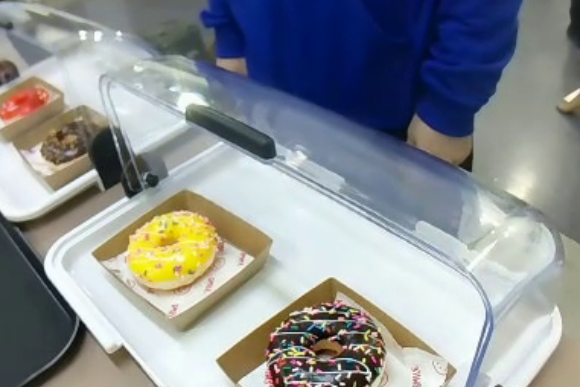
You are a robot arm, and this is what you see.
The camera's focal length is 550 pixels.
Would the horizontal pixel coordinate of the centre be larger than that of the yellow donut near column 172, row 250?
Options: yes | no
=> yes
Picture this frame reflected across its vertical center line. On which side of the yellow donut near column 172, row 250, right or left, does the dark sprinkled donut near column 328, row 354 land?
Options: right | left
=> left
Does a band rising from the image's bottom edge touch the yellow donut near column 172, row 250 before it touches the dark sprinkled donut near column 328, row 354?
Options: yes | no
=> no
